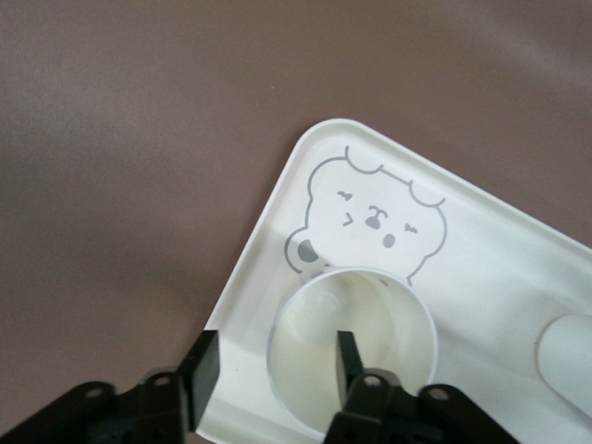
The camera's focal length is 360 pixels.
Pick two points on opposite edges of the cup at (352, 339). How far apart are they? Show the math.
True size ≈ 9.3 cm
Opposite edges: (271, 376), (423, 308)
Size in the image = √((423 − 271)² + (376 − 308)²) = 167 px
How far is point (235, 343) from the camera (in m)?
0.225
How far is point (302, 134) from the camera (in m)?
0.237
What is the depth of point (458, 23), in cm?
24.8
